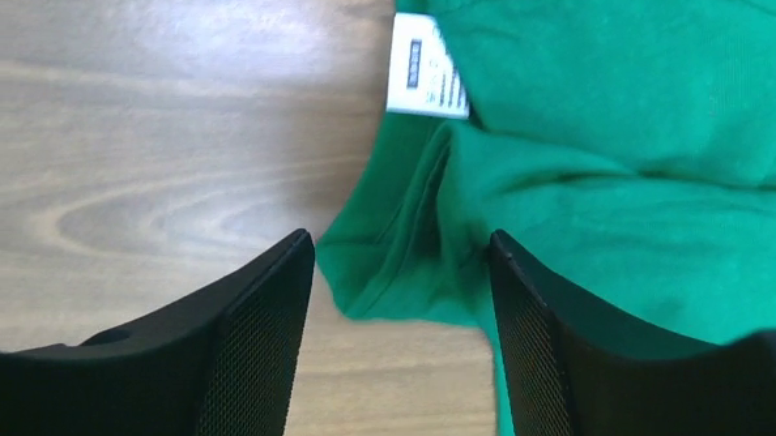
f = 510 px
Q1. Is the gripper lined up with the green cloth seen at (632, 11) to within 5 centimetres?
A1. No

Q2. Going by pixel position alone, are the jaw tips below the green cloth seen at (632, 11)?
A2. Yes

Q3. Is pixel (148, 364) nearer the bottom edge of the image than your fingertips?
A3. Yes

